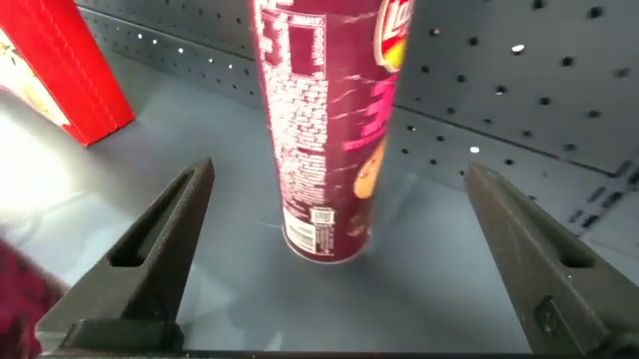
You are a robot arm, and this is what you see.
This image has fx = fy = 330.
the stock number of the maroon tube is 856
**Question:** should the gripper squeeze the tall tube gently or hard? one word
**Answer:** gently

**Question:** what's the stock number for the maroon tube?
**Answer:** it's 856

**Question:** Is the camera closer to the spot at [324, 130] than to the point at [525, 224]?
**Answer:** No.

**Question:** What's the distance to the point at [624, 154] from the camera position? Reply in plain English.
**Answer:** The point at [624, 154] appears at a camera distance of 7.4 in.

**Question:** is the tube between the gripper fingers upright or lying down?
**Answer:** it's standing upright.

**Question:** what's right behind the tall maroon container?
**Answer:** a grey panel with holes

